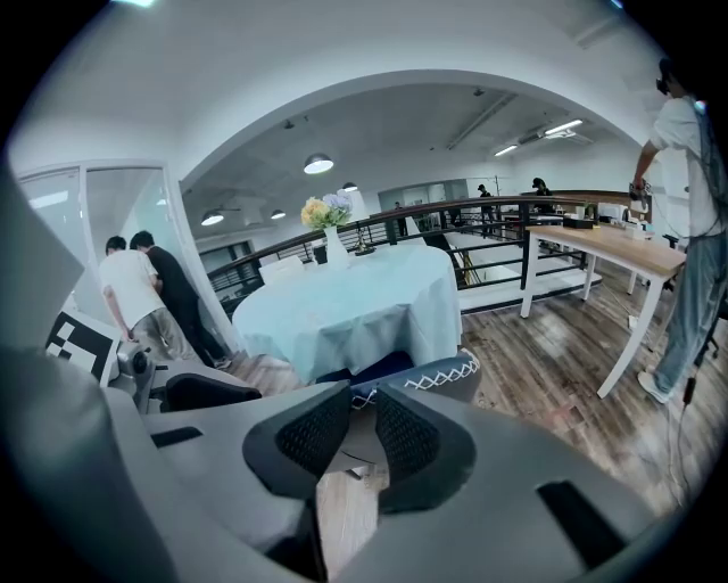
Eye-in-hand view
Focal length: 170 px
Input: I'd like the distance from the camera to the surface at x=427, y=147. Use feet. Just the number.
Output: 13.7
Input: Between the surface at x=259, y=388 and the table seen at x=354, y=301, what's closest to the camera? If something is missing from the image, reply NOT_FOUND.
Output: table seen at x=354, y=301
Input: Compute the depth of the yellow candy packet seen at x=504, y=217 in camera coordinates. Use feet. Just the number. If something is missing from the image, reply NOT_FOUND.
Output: NOT_FOUND
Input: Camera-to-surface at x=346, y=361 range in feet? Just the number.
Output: 1.3
